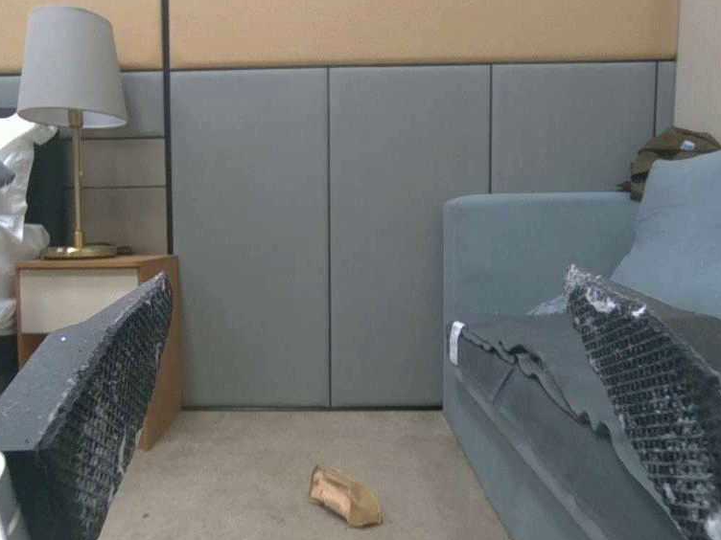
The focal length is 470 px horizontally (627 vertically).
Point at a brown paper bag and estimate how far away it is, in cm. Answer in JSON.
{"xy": [344, 496], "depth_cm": 96.2}
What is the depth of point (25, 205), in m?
1.304
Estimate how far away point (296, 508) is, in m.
0.987
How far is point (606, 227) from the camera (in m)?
1.244
